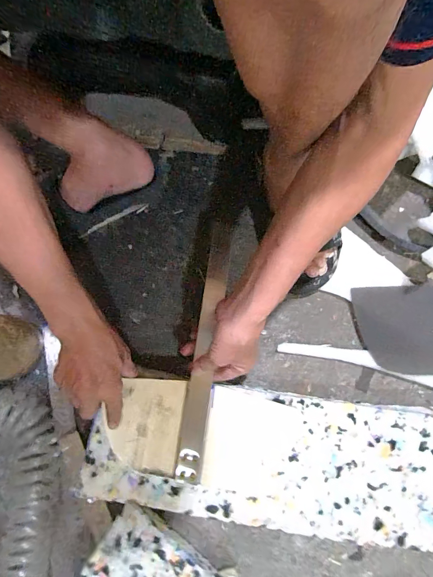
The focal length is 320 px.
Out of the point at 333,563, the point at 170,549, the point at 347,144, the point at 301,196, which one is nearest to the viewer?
the point at 347,144

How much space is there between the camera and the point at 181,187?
54.5 centimetres

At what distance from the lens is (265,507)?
0.41m

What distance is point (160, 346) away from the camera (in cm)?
50.1

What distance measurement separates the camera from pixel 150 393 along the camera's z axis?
42.7cm

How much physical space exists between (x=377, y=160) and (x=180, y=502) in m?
0.45

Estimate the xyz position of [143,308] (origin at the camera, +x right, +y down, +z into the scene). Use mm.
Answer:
(-118, 33, 514)

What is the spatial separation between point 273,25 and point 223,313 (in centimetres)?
26.7

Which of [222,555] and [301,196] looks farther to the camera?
[222,555]

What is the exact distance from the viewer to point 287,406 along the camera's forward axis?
43.4 cm

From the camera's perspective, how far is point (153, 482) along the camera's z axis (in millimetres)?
418

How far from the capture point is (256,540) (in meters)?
0.43

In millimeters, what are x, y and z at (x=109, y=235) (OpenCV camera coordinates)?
(-176, -87, 521)

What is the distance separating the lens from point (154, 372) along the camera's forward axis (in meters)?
0.44

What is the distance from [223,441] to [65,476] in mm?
224

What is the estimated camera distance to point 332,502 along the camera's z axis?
1.353 feet

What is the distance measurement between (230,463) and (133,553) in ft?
0.51

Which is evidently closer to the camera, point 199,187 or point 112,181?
point 112,181

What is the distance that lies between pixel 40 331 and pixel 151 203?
268 millimetres

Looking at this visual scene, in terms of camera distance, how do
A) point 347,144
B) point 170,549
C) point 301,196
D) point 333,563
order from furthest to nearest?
point 333,563
point 170,549
point 301,196
point 347,144

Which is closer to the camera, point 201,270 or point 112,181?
point 112,181

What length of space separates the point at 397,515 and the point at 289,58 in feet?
1.69

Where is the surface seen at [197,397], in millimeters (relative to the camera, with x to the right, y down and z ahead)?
(-25, 145, 419)
